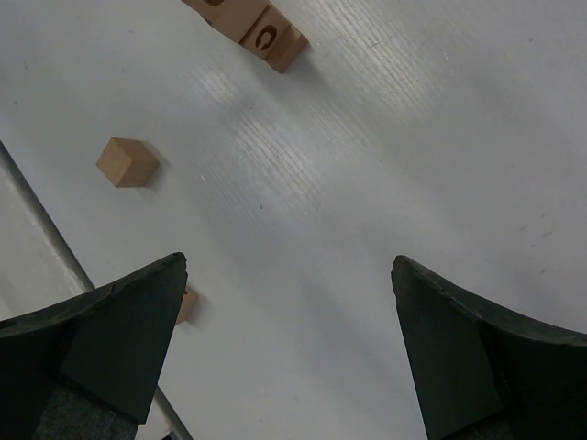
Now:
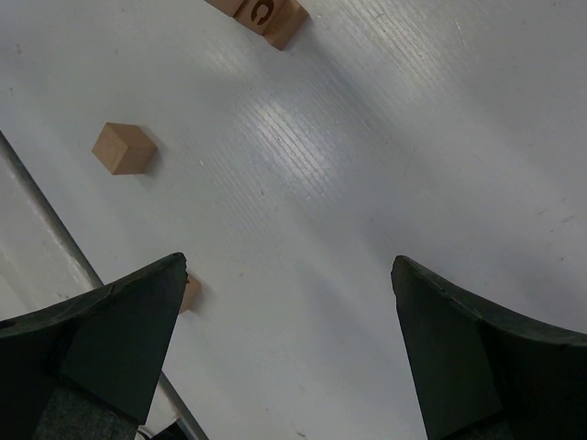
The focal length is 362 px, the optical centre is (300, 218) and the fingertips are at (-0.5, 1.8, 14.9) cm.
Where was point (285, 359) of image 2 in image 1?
[280, 369]
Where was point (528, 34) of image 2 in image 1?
[509, 66]
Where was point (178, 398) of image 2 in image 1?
[172, 411]
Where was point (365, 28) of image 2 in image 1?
[361, 56]
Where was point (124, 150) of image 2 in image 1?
[128, 164]
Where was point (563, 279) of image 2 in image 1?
[545, 289]
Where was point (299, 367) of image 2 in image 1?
[294, 377]
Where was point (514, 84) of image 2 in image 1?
[497, 111]
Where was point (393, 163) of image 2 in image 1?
[387, 180]
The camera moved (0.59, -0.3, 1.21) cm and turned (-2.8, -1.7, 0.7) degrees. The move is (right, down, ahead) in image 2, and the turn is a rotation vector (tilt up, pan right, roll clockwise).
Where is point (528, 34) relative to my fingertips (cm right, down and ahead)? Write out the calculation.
In image 1: (509, 66)
Lens distortion: small
Without the rotation = (509, 66) rotated by (2.8, 1.7, -0.7) degrees = (526, 39)
Disparity in y = 39 - 34 = 5 px, too small to triangulate
Depth ≈ 19.1 cm
Right of the camera ≈ 12.2 cm
Down from the camera ≈ -9.9 cm
From the fingertips = (right, down, depth) - fingertips = (12.2, -9.9, 19.1) - (-0.5, 1.8, 14.9) = (12.7, -11.7, 4.2) cm
Is that point where the fingertips would close? no
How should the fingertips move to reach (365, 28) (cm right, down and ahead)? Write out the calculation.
In image 1: (361, 56)
Lens distortion: small
Without the rotation = (361, 56) rotated by (2.8, 1.7, -0.7) degrees = (372, 32)
Disparity in x = 372 - 365 = 7 px, too small to triangulate
Depth ≈ 22.2 cm
Right of the camera = (x - centre x) × depth / focal length = (365 - 300) × 22.2 / 362 = 4.0 cm
Down from the camera = (y - centre y) × depth / focal length = (28 - 218) × 22.2 / 362 = -11.7 cm
From the fingertips = (right, down, depth) - fingertips = (4.0, -11.7, 22.2) - (-0.5, 1.8, 14.9) = (4.5, -13.5, 7.3) cm
Is that point where the fingertips would close? no
